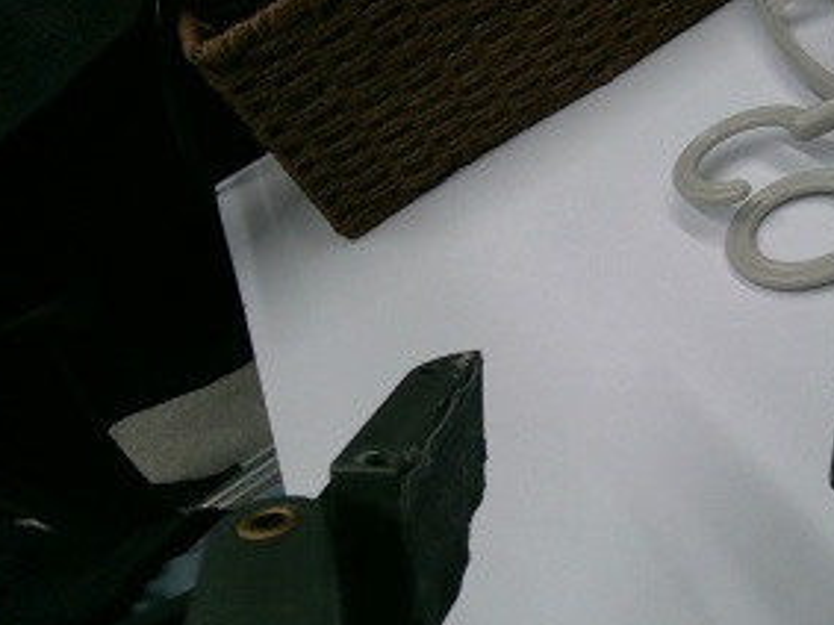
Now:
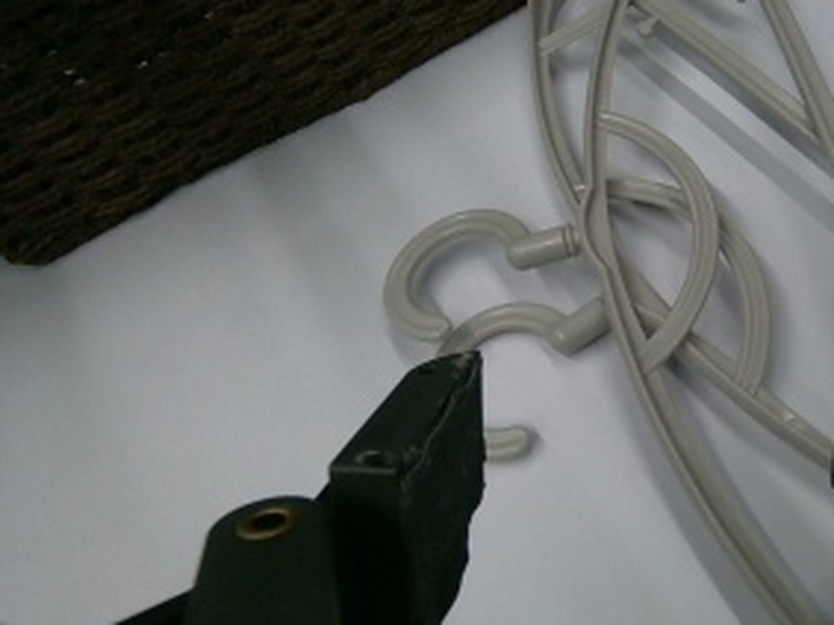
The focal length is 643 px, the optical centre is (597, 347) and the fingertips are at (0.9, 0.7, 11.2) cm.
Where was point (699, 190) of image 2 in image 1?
out of view
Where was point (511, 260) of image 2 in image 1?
[794, 134]
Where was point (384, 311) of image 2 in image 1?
[675, 195]
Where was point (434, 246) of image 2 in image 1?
[717, 140]
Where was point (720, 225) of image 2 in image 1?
out of view
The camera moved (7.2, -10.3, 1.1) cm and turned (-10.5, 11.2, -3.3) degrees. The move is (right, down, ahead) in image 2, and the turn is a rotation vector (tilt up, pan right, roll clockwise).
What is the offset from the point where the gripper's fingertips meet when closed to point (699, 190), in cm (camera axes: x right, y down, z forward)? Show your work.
Same point in image 1: out of view, so can't triangulate
Depth by eye ≈ 24.1 cm
Right of the camera = (x - centre x) · depth / focal length = (699 - 597) · 24.1 / 643 = 3.8 cm
Down from the camera = (y - centre y) · depth / focal length = (190 - 347) · 24.1 / 643 = -5.9 cm
From the fingertips = (right, down, depth) - fingertips = (3.8, -5.9, 24.1) - (0.9, 0.7, 11.2) = (2.9, -6.6, 12.9) cm
Is that point where the fingertips would close? no
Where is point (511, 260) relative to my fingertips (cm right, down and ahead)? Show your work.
Same point in image 1: (794, 134)
Lens distortion: small
Without the rotation = (794, 134) rotated by (10.5, -11.2, 3.3) degrees = (688, 15)
Disparity in y = 15 - 260 = -245 px
Pixels from centre = 15 - 347 = -332 px
Depth = (focal length · move down - pixels from centre · move ahead) / disparity = (643 · (-10.3) - (-332) · 1.1) / (-245) = (-6622.9 - (-365.2)) / (-245) = -6257.7 / (-245) = 25.5 cm
Right of the camera = (x - centre x) · depth / focal length = (511 - 597) · 25.5 / 643 = -3.4 cm
Down from the camera = (y - centre y) · depth / focal length = (260 - 347) · 25.5 / 643 = -3.5 cm
From the fingertips = (right, down, depth) - fingertips = (-3.4, -3.5, 25.5) - (0.9, 0.7, 11.2) = (-4.3, -4.2, 14.3) cm
Is that point where the fingertips would close? no
